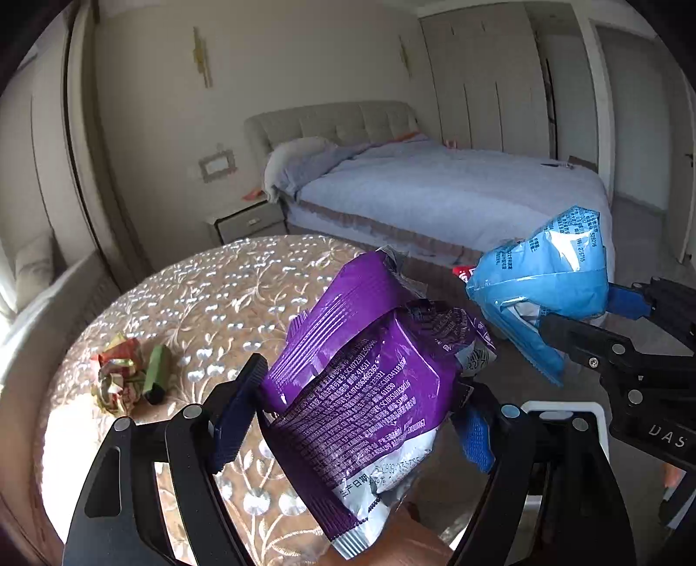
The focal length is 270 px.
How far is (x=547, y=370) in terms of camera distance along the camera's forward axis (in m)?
0.118

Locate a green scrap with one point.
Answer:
(157, 375)

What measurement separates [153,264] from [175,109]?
3.722ft

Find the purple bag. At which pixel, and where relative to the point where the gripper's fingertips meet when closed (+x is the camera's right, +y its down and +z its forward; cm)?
(370, 383), offset (0.6, -0.9, -5.7)

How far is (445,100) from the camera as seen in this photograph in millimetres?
2657

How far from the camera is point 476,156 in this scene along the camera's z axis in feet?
5.247

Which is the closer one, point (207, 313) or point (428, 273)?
point (207, 313)

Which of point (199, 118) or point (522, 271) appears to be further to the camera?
point (199, 118)

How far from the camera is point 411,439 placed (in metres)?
0.066

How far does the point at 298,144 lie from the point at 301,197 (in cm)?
51.5

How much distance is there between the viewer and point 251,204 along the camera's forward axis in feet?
5.274

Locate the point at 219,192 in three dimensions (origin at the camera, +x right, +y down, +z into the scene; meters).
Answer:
(-0.951, -0.729, 1.713)

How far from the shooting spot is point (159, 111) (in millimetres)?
1166

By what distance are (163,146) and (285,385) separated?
2.026 meters

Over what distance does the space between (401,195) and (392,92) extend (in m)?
2.235

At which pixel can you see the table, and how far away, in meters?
(209, 296), 0.435 meters

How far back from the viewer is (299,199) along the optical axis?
4.997ft

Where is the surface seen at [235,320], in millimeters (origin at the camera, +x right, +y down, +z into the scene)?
(-160, 41, 356)

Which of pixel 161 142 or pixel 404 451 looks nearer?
pixel 404 451

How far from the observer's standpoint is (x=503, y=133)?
2360mm

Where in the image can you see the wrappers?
(118, 379)
